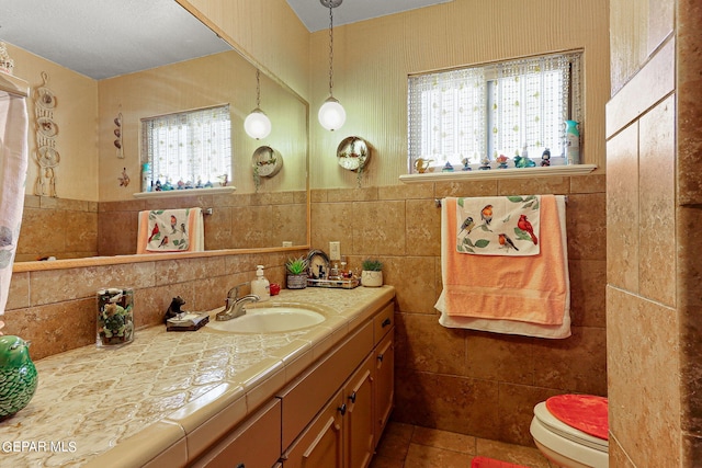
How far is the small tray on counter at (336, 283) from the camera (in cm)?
193.4
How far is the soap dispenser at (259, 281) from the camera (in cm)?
157.3
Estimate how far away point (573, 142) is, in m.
1.700
